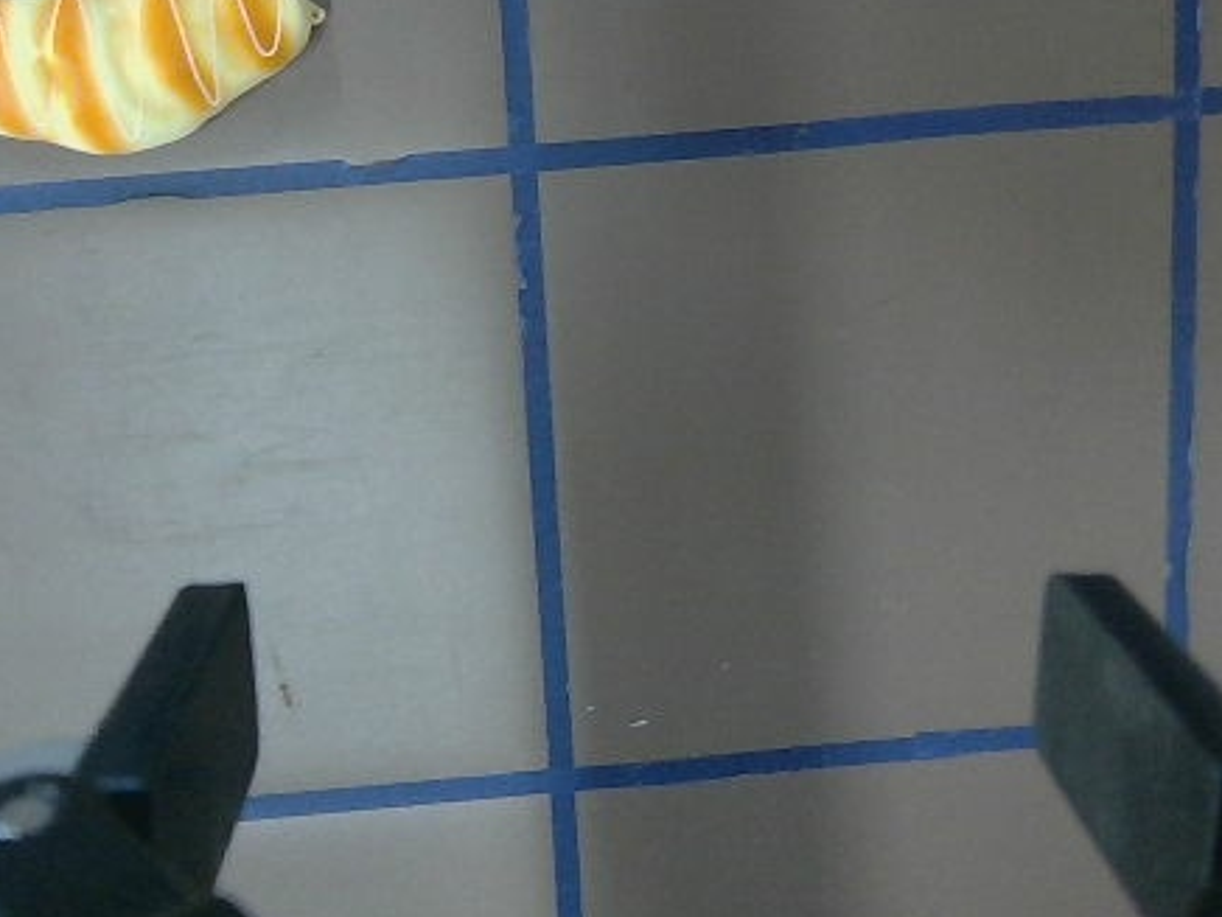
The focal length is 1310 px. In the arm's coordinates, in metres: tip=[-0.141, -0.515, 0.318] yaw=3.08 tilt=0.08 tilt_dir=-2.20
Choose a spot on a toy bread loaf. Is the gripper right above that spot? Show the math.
Toy bread loaf: at (116, 51)
Going straight down, the gripper lands at: (567, 282)
Gap right in the picture ≈ -0.144 m
Gap up in the picture ≈ 0.082 m
Picture right, in the arm's axes = (cos(yaw), sin(yaw)) = (cos(3.08), sin(3.08)) = (-0.998, 0.062)
Picture up, in the arm's axes = (-sin(yaw), cos(yaw)) = (-0.062, -0.998)
Move = gap right × picture right + gap up × picture up = -0.144 × (-0.998, 0.062) + 0.082 × (-0.062, -0.998) = (0.139, -0.091) m
Target = tip + move = (-0.141, -0.515) + (0.139, -0.091) = (-0.002, -0.606) m
Length of the move = √(0.139² + (-0.091)²) = 0.166 m
Lined up (within 0.02 m)? 0.166 ≥ 0.02, so no
